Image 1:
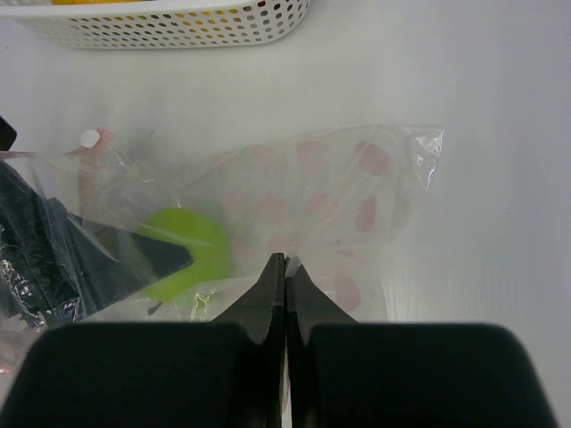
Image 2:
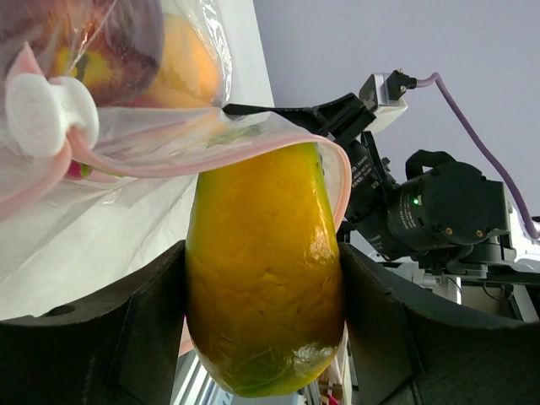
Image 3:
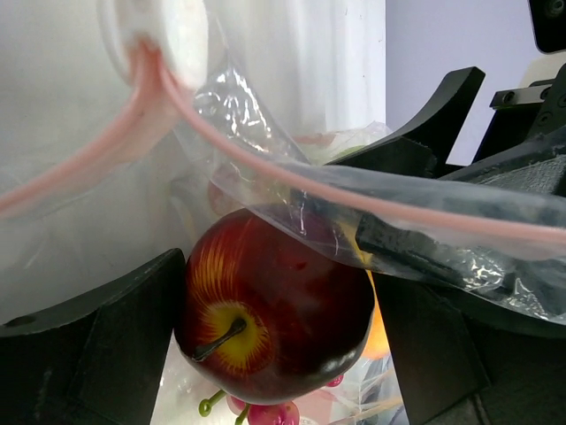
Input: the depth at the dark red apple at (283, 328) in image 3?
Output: 11.2 cm
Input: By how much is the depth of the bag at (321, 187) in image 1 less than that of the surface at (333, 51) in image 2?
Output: 34.1 cm
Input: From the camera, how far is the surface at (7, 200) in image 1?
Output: 18.9 cm
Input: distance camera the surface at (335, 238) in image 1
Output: 29.7 cm
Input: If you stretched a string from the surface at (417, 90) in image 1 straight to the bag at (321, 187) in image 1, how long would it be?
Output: 11.8 cm
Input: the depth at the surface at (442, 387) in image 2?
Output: 6.1 cm
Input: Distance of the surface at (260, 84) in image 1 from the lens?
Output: 33.4 cm
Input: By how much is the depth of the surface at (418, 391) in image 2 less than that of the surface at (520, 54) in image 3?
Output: 46.4 cm
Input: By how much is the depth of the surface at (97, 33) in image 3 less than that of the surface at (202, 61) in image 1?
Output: 23.3 cm
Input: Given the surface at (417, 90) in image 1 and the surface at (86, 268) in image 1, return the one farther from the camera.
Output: The surface at (417, 90) in image 1
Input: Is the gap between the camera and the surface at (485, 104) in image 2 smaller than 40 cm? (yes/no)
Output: No
